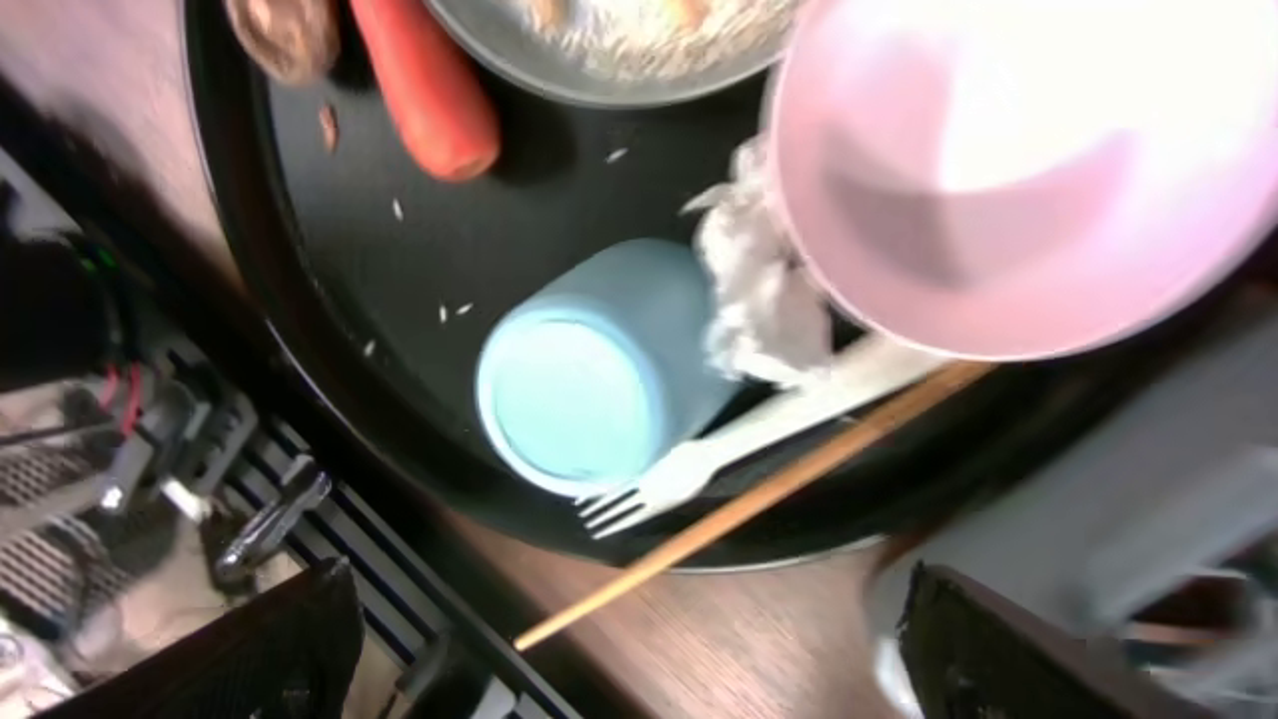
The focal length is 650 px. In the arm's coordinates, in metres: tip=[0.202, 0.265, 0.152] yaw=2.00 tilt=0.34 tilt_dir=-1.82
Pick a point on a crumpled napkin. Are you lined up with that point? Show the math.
Crumpled napkin: pixel (769, 300)
Where the gripper would land: (734, 389)
Error right in the image ≈ 0.011 m
Error up in the image ≈ 0.030 m
Image right, in the arm's axes = (cos(yaw), sin(yaw)) = (cos(2.00), sin(2.00)) = (-0.416, 0.909)
Image up, in the arm's axes = (-sin(yaw), cos(yaw)) = (-0.909, -0.416)
Move = error right × image right + error up × image up = 0.011 × (-0.416, 0.909) + 0.030 × (-0.909, -0.416) = (-0.032, -0.002) m
Goal = tip + move = (0.202, 0.265) + (-0.032, -0.002) = (0.170, 0.263) m
Length of the move = √((-0.032)² + (-0.002)²) = 0.032 m
Lined up (within 0.02 m)? 0.032 ≥ 0.02, so no
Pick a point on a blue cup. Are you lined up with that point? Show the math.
Blue cup: pixel (580, 390)
Where the gripper would land: (734, 389)
Error right in the image ≈ -0.034 m
Error up in the image ≈ 0.010 m
Image right, in the arm's axes = (cos(yaw), sin(yaw)) = (cos(2.00), sin(2.00)) = (-0.416, 0.909)
Image up, in the arm's axes = (-sin(yaw), cos(yaw)) = (-0.909, -0.416)
Move = error right × image right + error up × image up = -0.034 × (-0.416, 0.909) + 0.010 × (-0.909, -0.416) = (0.005, -0.035) m
Goal = tip + move = (0.202, 0.265) + (0.005, -0.035) = (0.207, 0.230) m
Length of the move = √(0.005² + (-0.035)²) = 0.035 m
Lined up (within 0.02 m)? 0.035 ≥ 0.02, so no
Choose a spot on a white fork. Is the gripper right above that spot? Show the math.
White fork: pixel (787, 414)
Where the gripper would land: (734, 389)
Error right in the image ≈ 0.016 m
Error up in the image ≈ -0.015 m
Image right, in the arm's axes = (cos(yaw), sin(yaw)) = (cos(2.00), sin(2.00)) = (-0.416, 0.909)
Image up, in the arm's axes = (-sin(yaw), cos(yaw)) = (-0.909, -0.416)
Move = error right × image right + error up × image up = 0.016 × (-0.416, 0.909) + (-0.015) × (-0.909, -0.416) = (0.007, 0.021) m
Goal = tip + move = (0.202, 0.265) + (0.007, 0.021) = (0.209, 0.286) m
Length of the move = √(0.007² + 0.021²) = 0.022 m
Lined up (within 0.02 m)? 0.022 ≥ 0.02, so no
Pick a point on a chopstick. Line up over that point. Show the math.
Chopstick: pixel (777, 498)
Where the gripper would land: (734, 389)
Error right in the image ≈ 0.014 m
Error up in the image ≈ -0.051 m
Image right, in the arm's axes = (cos(yaw), sin(yaw)) = (cos(2.00), sin(2.00)) = (-0.416, 0.909)
Image up, in the arm's axes = (-sin(yaw), cos(yaw)) = (-0.909, -0.416)
Move = error right × image right + error up × image up = 0.014 × (-0.416, 0.909) + (-0.051) × (-0.909, -0.416) = (0.041, 0.034) m
Goal = tip + move = (0.202, 0.265) + (0.041, 0.034) = (0.243, 0.299) m
Length of the move = √(0.041² + 0.034²) = 0.053 m
Lined up already (within 0.02 m)? 0.053 ≥ 0.02, so no
